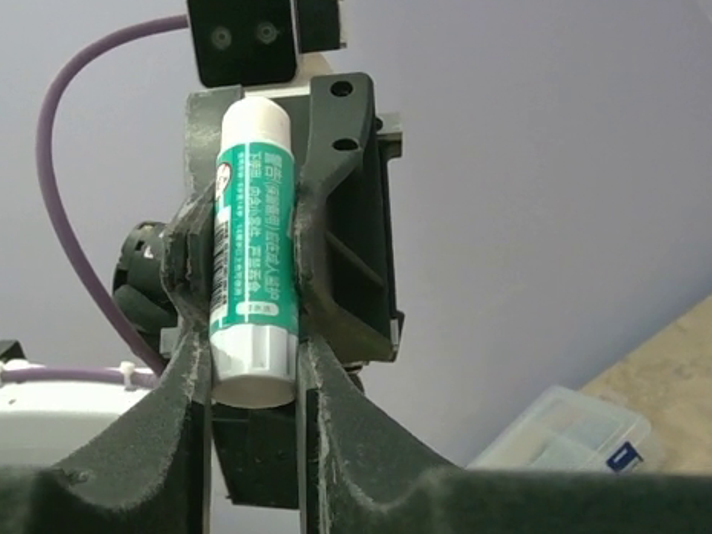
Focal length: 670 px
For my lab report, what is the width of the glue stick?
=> 17mm.
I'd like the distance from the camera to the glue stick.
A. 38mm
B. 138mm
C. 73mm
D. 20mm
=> B
